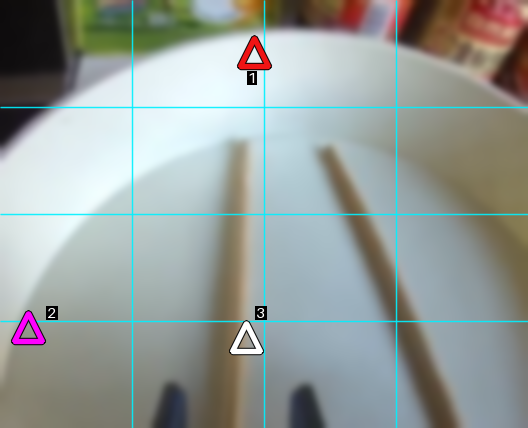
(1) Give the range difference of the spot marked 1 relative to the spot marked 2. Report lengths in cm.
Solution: 2.7
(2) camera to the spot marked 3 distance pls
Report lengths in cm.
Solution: 18.0
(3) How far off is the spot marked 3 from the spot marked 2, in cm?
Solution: 8.4
